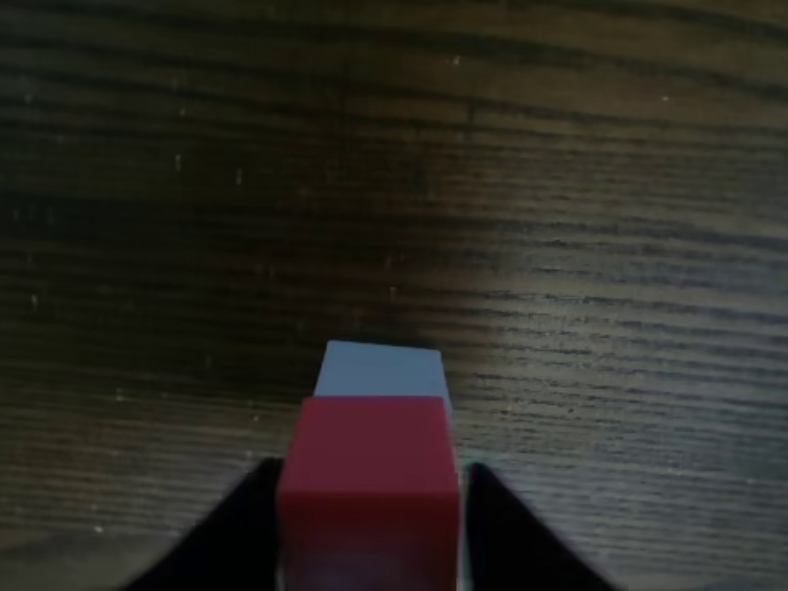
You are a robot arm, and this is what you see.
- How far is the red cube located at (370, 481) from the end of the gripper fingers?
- approx 0.028 m
